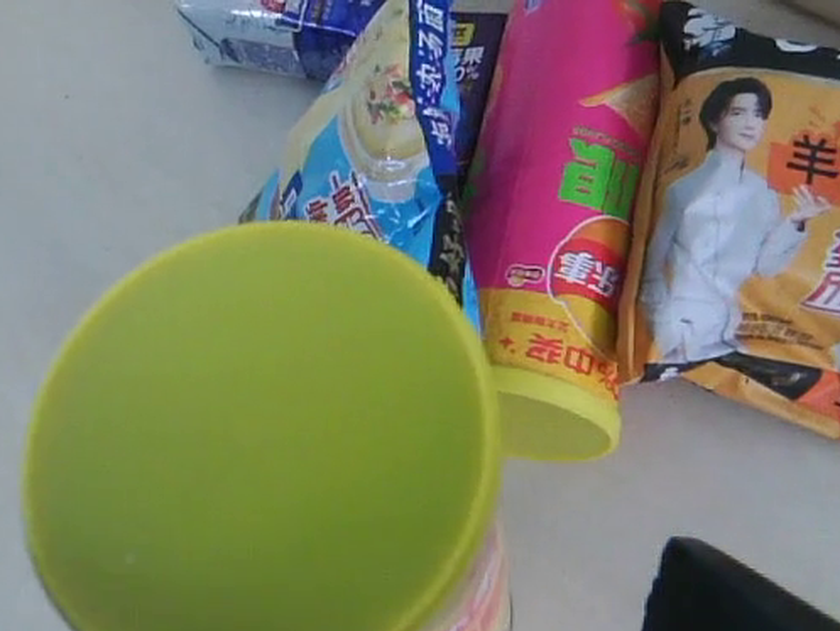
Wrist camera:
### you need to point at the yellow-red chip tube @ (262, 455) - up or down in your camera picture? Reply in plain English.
To face the yellow-red chip tube @ (262, 455) head-on, the arm should shift in its camera frame up.

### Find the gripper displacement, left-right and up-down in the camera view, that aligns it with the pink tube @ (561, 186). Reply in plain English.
To point right at the pink tube @ (561, 186), I need to shift 9 centimetres to the right and 3 centimetres up.

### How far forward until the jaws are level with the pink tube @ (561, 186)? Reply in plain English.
The forward offset of the pink tube @ (561, 186) from the gripper's fingertips along the gripper's axis is 19 centimetres.

